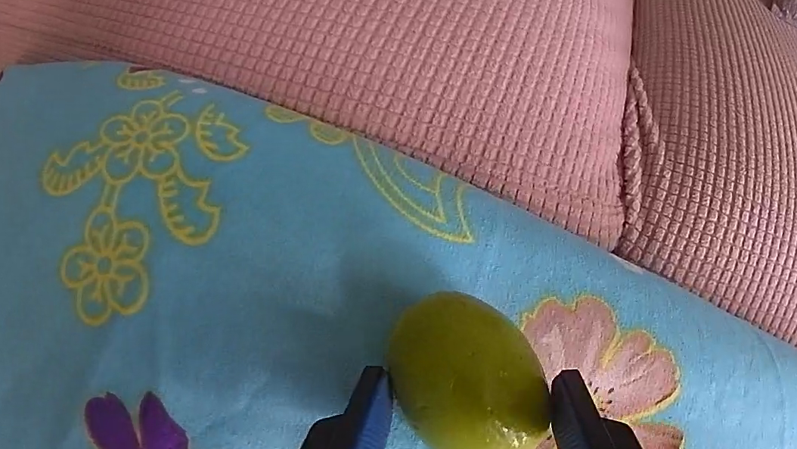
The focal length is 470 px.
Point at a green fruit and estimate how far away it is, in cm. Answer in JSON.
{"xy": [468, 381], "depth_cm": 10.7}
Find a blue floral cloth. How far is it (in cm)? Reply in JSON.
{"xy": [145, 275], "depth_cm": 11.6}
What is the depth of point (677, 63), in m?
0.287
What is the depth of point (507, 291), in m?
0.150
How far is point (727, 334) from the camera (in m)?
0.171
